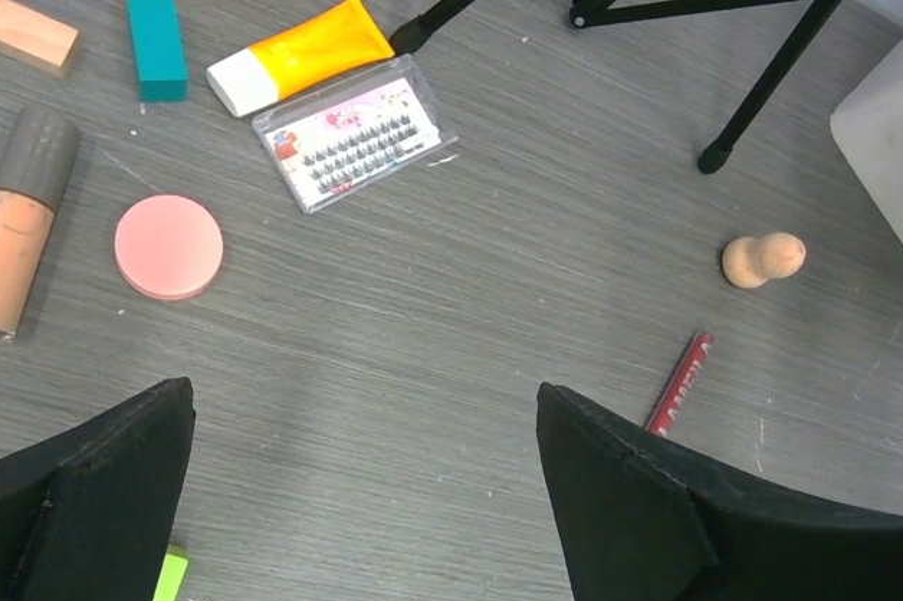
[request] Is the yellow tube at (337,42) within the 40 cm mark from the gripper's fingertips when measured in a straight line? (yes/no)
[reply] Yes
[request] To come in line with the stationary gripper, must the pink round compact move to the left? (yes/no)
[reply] No
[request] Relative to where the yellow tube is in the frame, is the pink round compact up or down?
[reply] down
